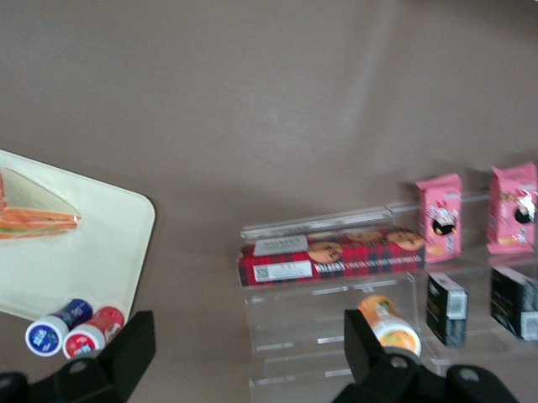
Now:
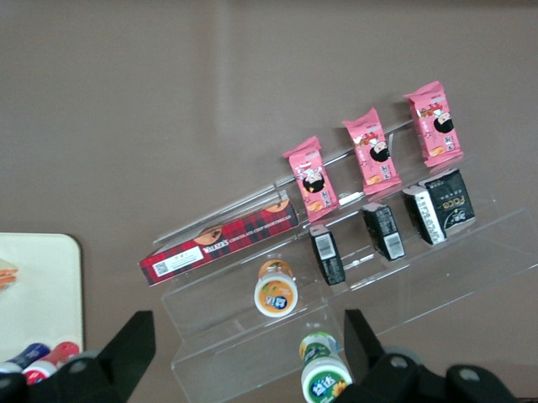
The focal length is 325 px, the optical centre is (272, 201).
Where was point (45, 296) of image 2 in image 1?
[103, 254]
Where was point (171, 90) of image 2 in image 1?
[307, 73]
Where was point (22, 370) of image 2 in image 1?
[68, 331]
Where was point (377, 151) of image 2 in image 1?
[522, 212]
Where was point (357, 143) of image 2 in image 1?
[504, 196]
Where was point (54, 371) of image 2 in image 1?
[102, 340]
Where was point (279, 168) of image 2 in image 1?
[396, 192]
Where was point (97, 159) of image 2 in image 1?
[203, 124]
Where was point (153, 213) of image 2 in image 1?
[246, 200]
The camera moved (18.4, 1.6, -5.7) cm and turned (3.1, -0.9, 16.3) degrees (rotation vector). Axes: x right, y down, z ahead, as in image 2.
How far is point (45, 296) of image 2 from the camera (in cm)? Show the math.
Same point in image 1: (103, 254)
Lens distortion: small
With the camera's turn undone = (103, 254) rotated by (-3.1, 0.9, -16.3) degrees = (131, 317)
Shift in x = 131 - 45 = 86 px
Pixels from centre = 131 - 272 = -141 px
Depth = (focal length * move right - pixels from centre * move ahead) / shift = (325 * 18.4 - (-141) * (-5.7)) / 86 = (5980 - 803.7) / 86 = 5176.3 / 86 = 60.2 cm
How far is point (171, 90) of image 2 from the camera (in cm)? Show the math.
Same point in image 1: (307, 73)
Lens distortion: small
With the camera's turn undone = (307, 73) rotated by (-3.1, 0.9, -16.3) degrees = (277, 87)
Shift in x = 277 - 171 = 106 px
Pixels from centre = 277 - 272 = 5 px
Depth = (focal length * move right - pixels from centre * move ahead) / shift = (325 * 18.4 - 5 * (-5.7)) / 106 = (5980 - (-28.5)) / 106 = 6008.5 / 106 = 56.7 cm
